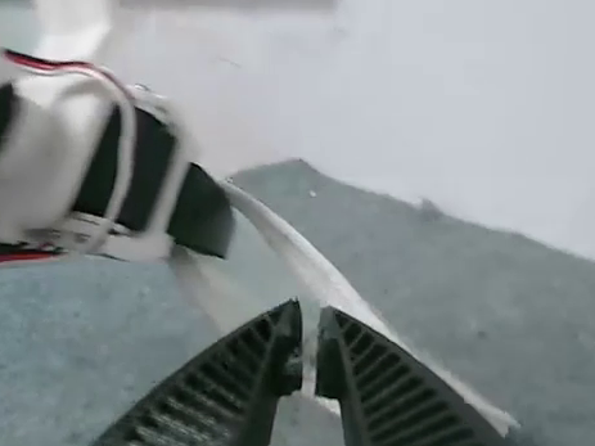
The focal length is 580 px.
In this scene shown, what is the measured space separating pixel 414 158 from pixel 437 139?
0.041m

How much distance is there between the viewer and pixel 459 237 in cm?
48.6

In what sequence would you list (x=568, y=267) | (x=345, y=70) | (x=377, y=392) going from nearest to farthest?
1. (x=377, y=392)
2. (x=568, y=267)
3. (x=345, y=70)

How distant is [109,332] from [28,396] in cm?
6.6

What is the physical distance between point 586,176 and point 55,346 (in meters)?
0.423

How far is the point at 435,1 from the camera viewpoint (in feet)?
1.703

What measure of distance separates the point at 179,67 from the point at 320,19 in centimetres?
36.1

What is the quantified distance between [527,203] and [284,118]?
0.362 meters

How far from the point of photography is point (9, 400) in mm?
382

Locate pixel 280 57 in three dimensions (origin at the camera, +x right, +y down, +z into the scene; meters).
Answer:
(-0.021, -0.209, 0.728)

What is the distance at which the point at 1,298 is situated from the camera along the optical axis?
489mm

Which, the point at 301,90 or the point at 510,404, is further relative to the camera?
the point at 301,90

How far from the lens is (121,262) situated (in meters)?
0.515

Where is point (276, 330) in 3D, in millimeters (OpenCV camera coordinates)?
(-4, 22, 120)

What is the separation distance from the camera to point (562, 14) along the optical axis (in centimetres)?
43.3

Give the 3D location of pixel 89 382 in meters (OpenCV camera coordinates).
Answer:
(-0.130, 0.100, 0.386)

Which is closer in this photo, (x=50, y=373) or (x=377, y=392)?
(x=377, y=392)

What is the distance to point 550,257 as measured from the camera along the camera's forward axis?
1.456 feet

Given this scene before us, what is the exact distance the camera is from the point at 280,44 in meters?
0.720

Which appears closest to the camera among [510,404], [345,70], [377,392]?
[377,392]

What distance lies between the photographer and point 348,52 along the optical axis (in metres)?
0.630

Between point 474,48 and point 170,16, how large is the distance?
0.558 metres
